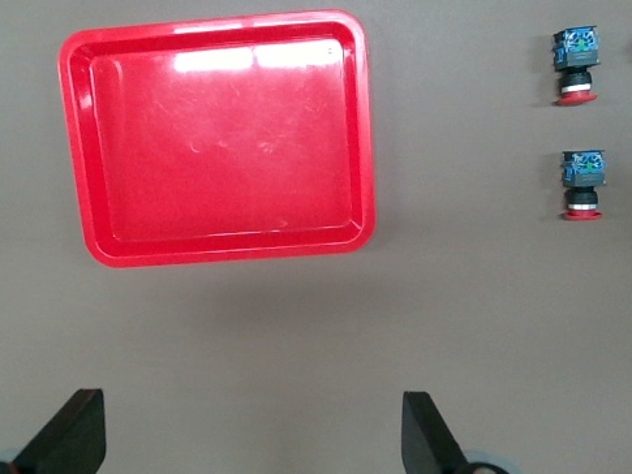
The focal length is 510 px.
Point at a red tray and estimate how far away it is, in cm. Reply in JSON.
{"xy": [219, 24], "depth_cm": 52.8}
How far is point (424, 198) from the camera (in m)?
0.586
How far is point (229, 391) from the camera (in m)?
0.635
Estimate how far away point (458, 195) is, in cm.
58.5
